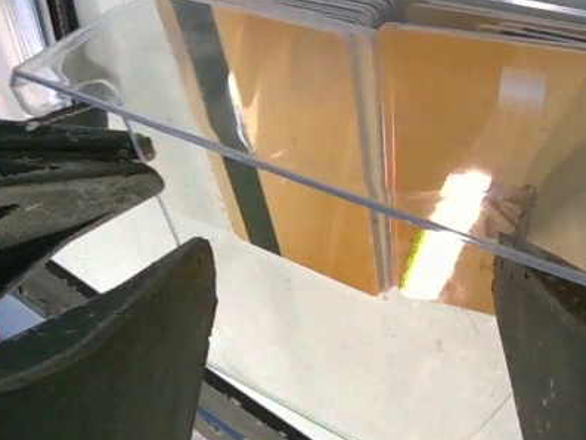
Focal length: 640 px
From the camera, how far is pixel 406,423? Roughly is fine. Say it as you would aloud.
=> thirty centimetres
Camera-to-pixel 0,366 range? Roughly is fine. Say it as you would aloud.
=> eight centimetres
Is pixel 2,64 farther from the camera than pixel 112,146, or is it the other way around?
=> pixel 2,64
Estimate the distance from the camera to pixel 231,130. Roughly is fine. Say it as you would aloud.
=> twelve centimetres
Pixel 87,200 and pixel 430,2: which one is nearer to the camera?
=> pixel 430,2
